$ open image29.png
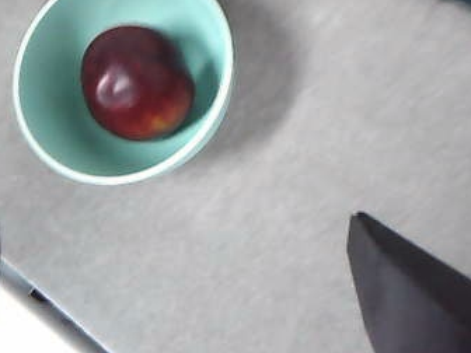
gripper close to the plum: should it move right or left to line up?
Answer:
left
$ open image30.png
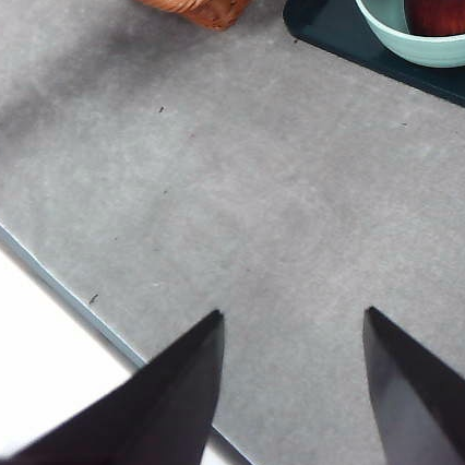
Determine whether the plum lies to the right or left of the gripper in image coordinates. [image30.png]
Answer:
right
